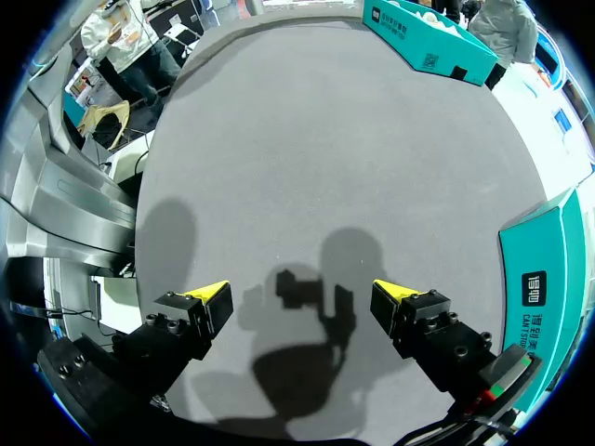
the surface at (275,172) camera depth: 0.26 m
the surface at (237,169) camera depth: 0.27 m
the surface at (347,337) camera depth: 0.20 m
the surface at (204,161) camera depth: 0.28 m
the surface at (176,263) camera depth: 0.24 m
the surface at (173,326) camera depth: 0.06 m
